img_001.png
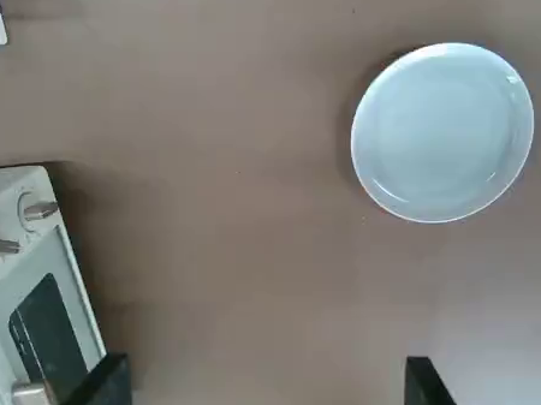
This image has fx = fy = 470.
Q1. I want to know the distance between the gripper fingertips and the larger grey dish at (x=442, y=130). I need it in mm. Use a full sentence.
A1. Measured at the fingertips, my distance to the larger grey dish at (x=442, y=130) is 389 millimetres.

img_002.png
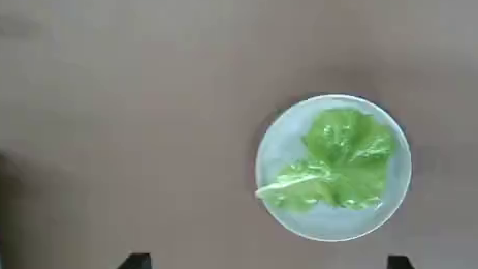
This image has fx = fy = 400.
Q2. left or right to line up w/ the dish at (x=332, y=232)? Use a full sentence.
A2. With the gripper as reference, the dish at (x=332, y=232) sits to the right.

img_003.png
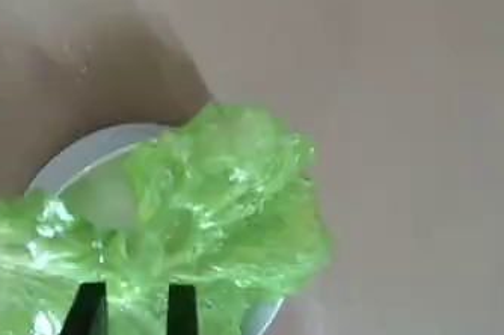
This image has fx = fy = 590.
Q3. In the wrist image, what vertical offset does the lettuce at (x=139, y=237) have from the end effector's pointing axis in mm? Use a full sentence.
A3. To line the gripper up with the lettuce at (x=139, y=237) in its own frame, it must move 18 millimetres up.

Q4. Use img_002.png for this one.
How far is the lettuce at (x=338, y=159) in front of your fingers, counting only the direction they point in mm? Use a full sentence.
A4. Along the gripper's pointing direction, the lettuce at (x=338, y=159) lies ahead of the fingertips by 329 millimetres.

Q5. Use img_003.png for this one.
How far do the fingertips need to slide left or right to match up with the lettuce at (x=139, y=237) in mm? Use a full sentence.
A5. The TCP must translate sideways to align with the lettuce at (x=139, y=237), by 1 millimetre to the left.

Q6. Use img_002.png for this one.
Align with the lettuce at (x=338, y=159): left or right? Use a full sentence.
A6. The side of the gripper that the lettuce at (x=338, y=159) is on is the right.

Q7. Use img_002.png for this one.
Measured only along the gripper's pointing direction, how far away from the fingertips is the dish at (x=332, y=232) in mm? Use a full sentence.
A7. Only counting the approach direction, the dish at (x=332, y=232) is forward of the fingertip plane by 335 millimetres.

